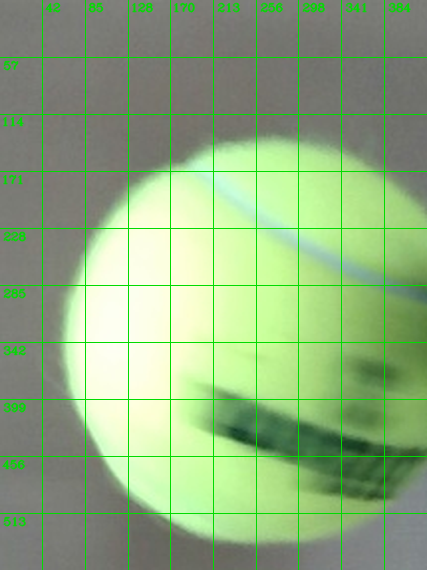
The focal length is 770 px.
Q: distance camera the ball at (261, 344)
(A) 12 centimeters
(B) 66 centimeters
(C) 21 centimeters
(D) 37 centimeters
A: A
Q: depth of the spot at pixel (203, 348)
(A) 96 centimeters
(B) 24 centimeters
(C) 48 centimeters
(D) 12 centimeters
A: D
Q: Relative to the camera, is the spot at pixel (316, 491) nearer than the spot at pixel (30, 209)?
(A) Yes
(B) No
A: A
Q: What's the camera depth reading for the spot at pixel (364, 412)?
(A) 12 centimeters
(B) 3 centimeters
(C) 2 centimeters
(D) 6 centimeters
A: A
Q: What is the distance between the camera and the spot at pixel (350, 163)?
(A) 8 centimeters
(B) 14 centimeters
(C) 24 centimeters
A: B
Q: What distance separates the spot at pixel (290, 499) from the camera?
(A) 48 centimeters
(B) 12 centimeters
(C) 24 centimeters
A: B
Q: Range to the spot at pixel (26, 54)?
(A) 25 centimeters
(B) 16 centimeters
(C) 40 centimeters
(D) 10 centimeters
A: B
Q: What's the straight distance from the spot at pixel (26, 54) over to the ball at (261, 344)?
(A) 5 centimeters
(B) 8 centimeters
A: B
